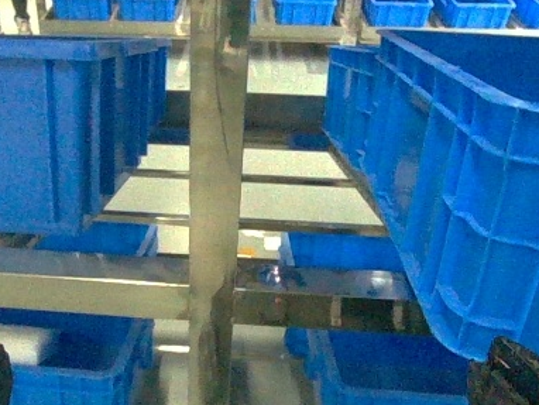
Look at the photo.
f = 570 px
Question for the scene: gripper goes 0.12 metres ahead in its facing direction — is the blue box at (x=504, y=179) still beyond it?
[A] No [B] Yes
B
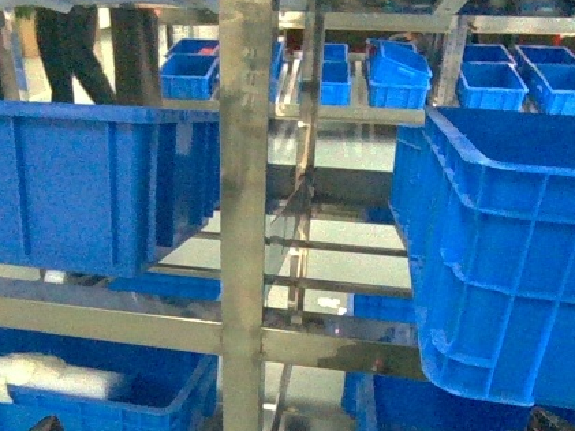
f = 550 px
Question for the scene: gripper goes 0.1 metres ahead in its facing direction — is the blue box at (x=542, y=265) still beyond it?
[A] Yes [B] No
A
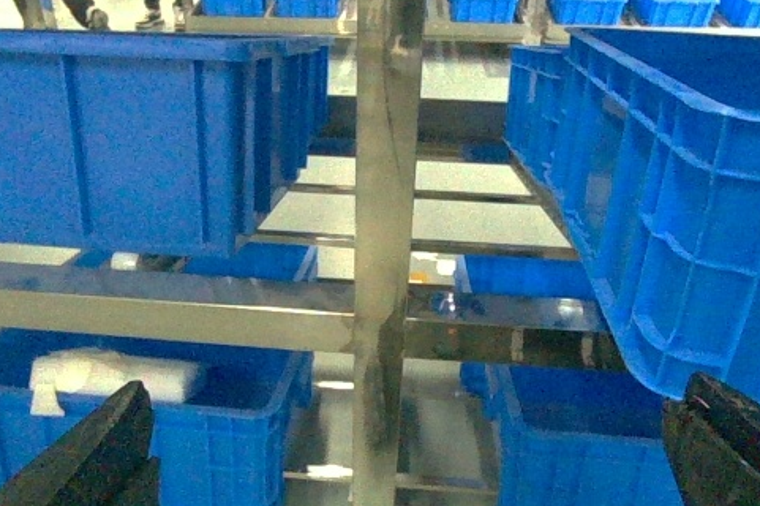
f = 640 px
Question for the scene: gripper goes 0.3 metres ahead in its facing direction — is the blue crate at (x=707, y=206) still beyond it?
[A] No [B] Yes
A
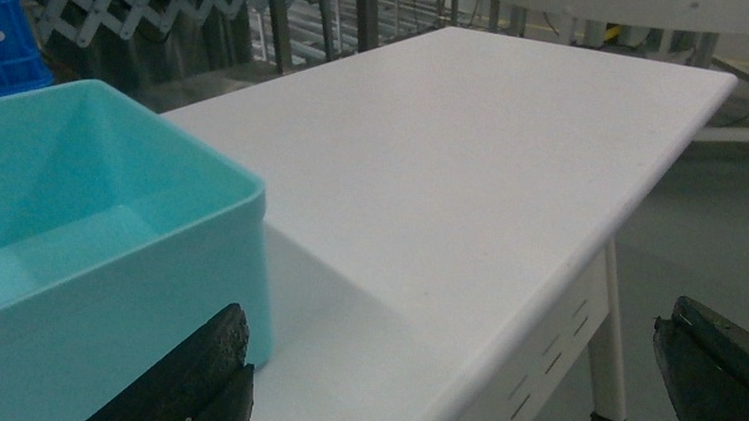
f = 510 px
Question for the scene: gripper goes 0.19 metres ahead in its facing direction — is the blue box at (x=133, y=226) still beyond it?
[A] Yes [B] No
A
